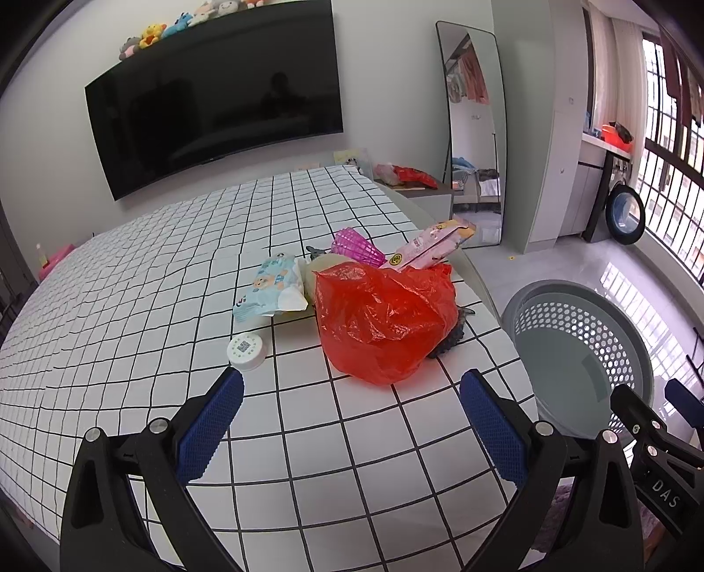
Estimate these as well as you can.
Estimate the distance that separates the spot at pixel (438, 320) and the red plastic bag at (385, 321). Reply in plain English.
Roughly 3.4 centimetres in a straight line.
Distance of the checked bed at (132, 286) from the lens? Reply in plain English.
It's 34.4 centimetres away.
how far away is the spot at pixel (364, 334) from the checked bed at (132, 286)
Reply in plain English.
Around 42.0 centimetres, point to point.
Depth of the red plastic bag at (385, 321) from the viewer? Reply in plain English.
About 16.7 centimetres from the camera.
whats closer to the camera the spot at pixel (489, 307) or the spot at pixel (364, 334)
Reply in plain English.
Looks like the spot at pixel (364, 334).
